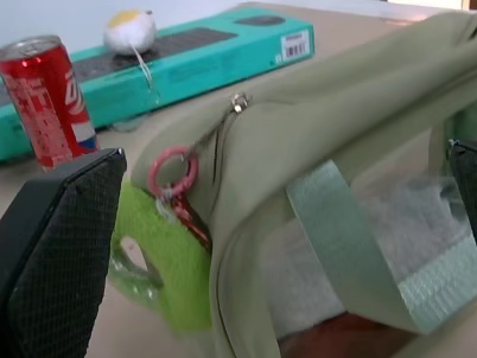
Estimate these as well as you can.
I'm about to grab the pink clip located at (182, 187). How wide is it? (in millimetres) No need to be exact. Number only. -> 21
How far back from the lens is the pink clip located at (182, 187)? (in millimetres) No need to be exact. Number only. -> 177
